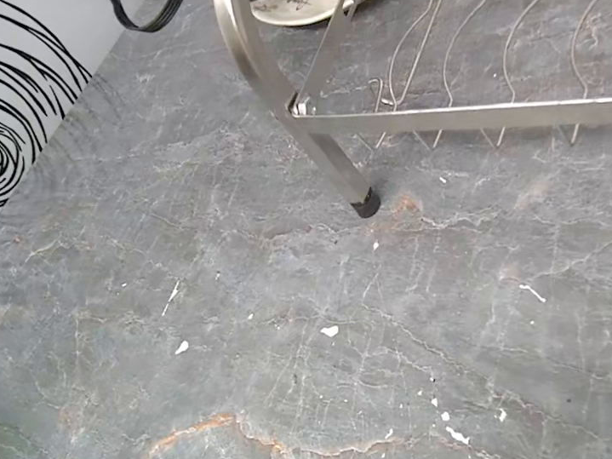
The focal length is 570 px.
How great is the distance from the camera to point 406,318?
296 mm

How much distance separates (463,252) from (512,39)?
140mm

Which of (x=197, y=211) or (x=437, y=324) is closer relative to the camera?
(x=437, y=324)

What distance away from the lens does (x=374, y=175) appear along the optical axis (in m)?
0.363

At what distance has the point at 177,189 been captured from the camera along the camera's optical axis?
0.486 meters

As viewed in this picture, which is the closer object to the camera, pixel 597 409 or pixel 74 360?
pixel 597 409

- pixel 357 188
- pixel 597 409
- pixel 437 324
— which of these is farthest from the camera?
pixel 357 188

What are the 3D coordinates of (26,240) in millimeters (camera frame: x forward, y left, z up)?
(593, 258, -15)

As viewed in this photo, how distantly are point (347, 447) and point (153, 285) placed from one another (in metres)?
0.218

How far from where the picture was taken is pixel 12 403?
472 mm

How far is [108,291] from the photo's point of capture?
1.543ft

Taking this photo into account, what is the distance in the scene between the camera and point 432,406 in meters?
0.263

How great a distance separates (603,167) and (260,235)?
221mm

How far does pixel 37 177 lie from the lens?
0.645 metres

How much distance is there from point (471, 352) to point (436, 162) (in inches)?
4.65

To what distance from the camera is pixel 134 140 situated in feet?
1.855

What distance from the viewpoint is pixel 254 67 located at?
0.280m

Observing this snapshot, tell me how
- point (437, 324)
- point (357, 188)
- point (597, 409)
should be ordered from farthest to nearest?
point (357, 188) > point (437, 324) > point (597, 409)

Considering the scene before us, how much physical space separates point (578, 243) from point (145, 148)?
1.315 feet

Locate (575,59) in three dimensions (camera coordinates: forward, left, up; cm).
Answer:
(31.3, -15.4, 8.9)

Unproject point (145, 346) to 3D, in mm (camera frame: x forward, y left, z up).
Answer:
(412, 107, -78)

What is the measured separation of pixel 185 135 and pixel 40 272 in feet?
0.572
